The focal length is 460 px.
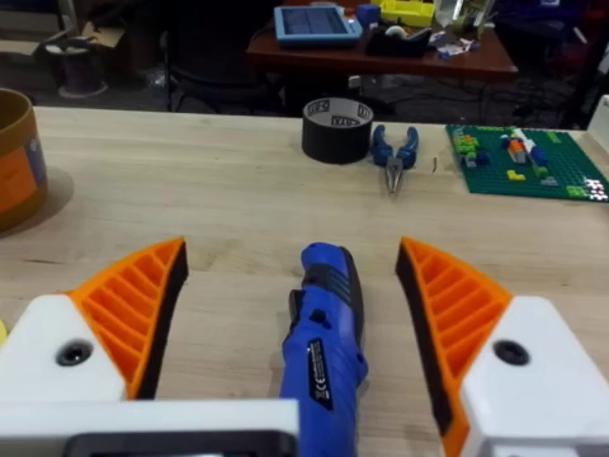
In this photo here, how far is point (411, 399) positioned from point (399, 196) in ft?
0.823

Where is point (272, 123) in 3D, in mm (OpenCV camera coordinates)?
(-46, -146, 643)

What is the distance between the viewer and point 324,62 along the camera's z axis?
1.209m

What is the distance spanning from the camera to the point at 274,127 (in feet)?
2.090

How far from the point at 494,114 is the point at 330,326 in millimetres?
3008

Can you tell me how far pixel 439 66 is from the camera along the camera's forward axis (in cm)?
118.9

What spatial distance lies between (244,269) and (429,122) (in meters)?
2.645

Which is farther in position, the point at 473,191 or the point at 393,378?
the point at 473,191

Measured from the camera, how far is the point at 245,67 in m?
1.827

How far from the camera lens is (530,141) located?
613 mm

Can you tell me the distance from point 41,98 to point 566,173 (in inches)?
123.67

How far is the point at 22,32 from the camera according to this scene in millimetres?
3114

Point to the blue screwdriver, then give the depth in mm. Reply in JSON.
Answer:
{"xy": [324, 343], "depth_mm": 305}

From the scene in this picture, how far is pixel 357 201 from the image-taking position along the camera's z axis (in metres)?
0.509

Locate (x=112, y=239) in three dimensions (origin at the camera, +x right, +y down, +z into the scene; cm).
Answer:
(-18.5, 1.0, 43.7)

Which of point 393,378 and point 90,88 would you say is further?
point 90,88

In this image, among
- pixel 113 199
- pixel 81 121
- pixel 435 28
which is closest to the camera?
pixel 113 199

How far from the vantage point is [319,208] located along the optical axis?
1.623 feet
